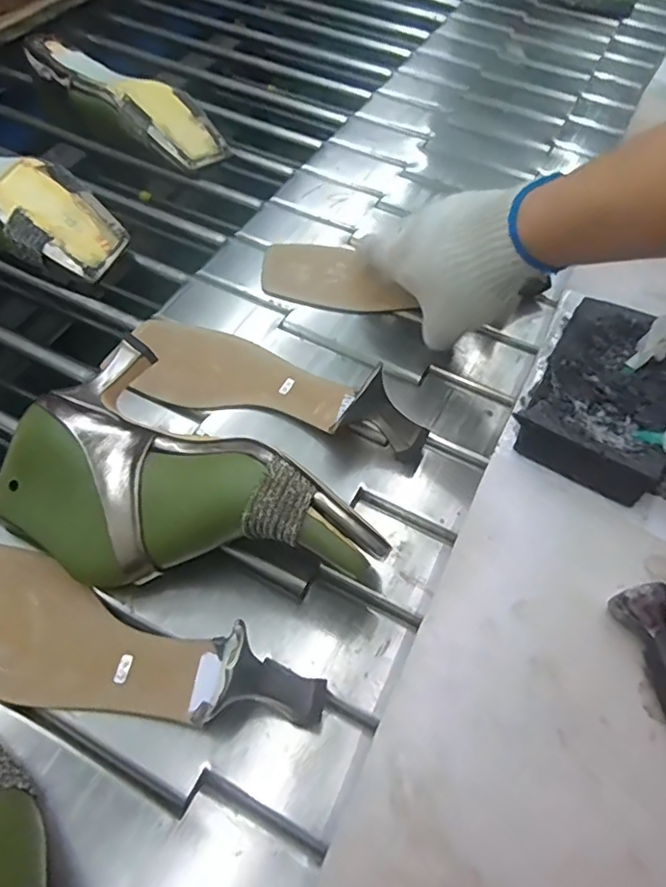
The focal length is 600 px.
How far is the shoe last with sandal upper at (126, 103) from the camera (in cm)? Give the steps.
Edge pixels: (31, 69), (230, 151)
Actual size ≈ 22.4 cm
Size in pixels = √((230 − 31)² + (151 − 69)²) = 215 px
Distance from the camera = focal length × actual size ÷ size in pixels = 600 × 22.4 ÷ 215 = 62.5 cm
